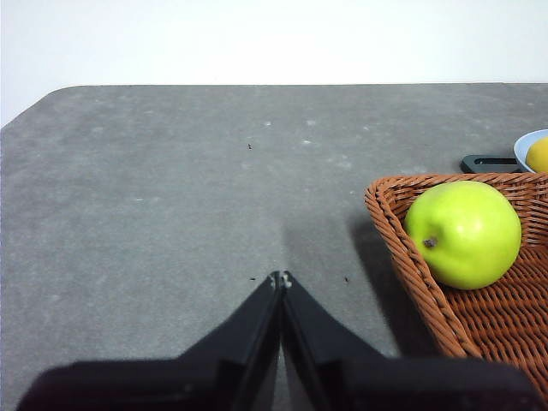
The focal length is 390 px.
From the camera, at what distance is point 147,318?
0.27 meters

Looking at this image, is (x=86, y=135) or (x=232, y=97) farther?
(x=232, y=97)

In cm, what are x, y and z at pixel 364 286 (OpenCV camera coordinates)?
(6.5, 6.2, 30.1)

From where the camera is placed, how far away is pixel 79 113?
1.961 ft

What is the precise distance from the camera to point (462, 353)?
0.18 m

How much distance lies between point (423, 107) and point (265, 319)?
0.64m

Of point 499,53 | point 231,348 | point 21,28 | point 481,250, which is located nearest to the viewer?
point 231,348

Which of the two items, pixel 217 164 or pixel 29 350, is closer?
pixel 29 350

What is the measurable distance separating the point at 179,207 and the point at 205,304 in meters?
0.13

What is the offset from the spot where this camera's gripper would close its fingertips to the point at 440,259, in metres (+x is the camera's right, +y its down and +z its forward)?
(0.102, 0.007, 0.116)

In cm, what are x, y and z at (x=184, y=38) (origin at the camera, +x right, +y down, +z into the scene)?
(-16.8, -29.5, 68.4)

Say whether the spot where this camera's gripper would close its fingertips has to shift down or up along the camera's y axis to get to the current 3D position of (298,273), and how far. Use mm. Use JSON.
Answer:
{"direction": "down", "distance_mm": 27}

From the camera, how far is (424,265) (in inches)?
8.84

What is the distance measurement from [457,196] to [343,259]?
108 mm

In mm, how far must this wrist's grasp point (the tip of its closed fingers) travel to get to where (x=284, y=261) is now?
192

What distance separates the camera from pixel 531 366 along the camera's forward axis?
9.12 inches

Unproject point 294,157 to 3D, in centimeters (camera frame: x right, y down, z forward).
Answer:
(1.8, -6.2, 49.0)

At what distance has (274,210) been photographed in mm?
388

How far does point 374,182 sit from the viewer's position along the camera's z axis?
308mm

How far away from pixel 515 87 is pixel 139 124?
70.4 cm

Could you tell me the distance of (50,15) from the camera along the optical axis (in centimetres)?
64.4

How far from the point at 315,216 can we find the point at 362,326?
0.14 metres

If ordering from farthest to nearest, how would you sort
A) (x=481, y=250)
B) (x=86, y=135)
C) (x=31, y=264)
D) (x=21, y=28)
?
(x=21, y=28)
(x=86, y=135)
(x=31, y=264)
(x=481, y=250)

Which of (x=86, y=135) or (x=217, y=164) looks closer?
(x=217, y=164)

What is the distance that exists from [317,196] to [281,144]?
13.8cm

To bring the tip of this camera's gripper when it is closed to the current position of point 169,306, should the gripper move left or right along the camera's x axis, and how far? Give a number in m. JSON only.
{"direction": "left", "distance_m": 0.080}

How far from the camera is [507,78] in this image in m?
0.79
